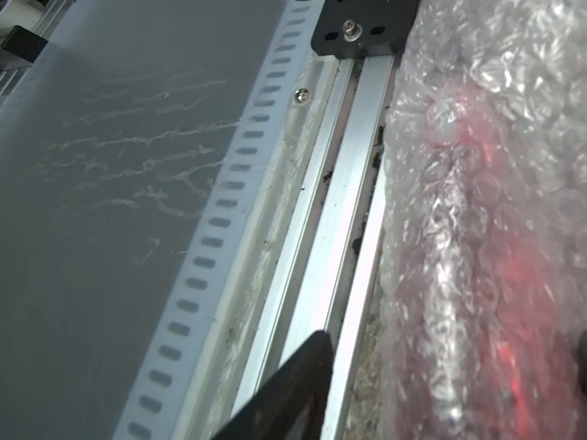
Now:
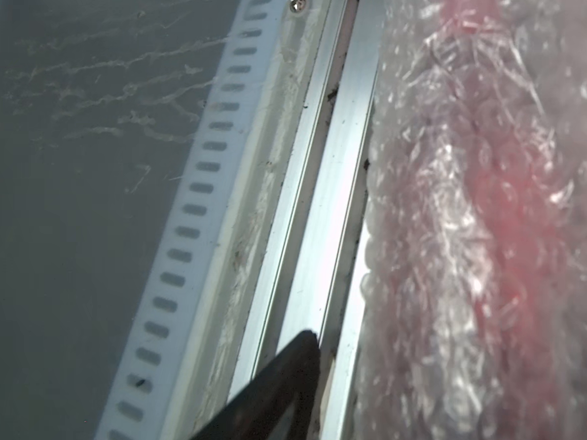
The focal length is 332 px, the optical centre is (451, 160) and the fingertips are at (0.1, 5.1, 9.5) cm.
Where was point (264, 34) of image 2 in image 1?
[271, 120]
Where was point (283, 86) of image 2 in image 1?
[284, 169]
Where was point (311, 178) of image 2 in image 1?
[303, 257]
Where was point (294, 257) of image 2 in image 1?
[283, 334]
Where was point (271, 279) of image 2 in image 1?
[261, 356]
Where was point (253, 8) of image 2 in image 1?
[263, 95]
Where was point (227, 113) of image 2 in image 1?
[233, 192]
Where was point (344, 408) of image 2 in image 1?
out of view
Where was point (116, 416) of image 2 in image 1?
out of view
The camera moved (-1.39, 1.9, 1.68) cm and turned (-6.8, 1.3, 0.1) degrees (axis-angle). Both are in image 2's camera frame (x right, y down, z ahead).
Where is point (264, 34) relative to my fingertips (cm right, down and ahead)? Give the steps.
Same point in image 1: (271, 120)
Lens distortion: small, but non-square pixels can throw off triangulation
Depth: about 19.5 cm
Right of the camera: about -11.0 cm
Down from the camera: about -6.9 cm
Offset = (right, down, depth) - fingertips = (-11.0, -6.9, 19.5) - (0.1, 5.1, 9.5) = (-11.1, -12.0, 10.0) cm
Would closing now pinch that exact spot? no
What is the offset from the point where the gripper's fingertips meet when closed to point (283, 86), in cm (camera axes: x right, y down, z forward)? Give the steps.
Same point in image 1: (284, 169)
Lens distortion: small, but non-square pixels can throw off triangulation
Depth: about 17.9 cm
Right of the camera: about -9.1 cm
Down from the camera: about -3.7 cm
Offset = (right, down, depth) - fingertips = (-9.1, -3.7, 17.9) - (0.1, 5.1, 9.5) = (-9.2, -8.8, 8.4) cm
Would closing now pinch that exact spot? no
